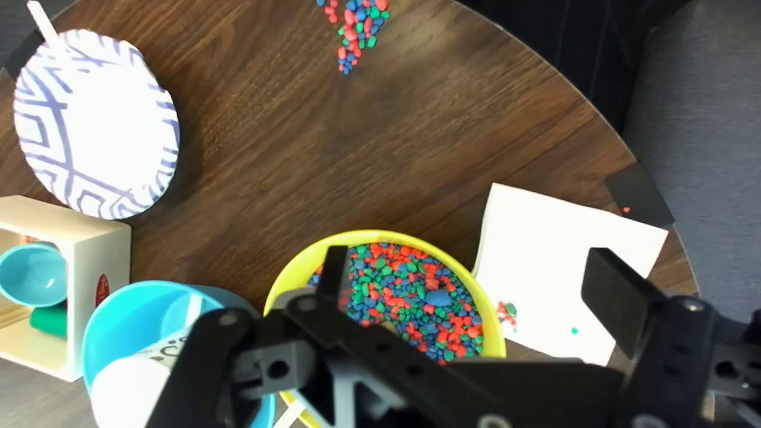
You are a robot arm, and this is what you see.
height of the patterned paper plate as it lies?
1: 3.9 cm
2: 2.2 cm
1
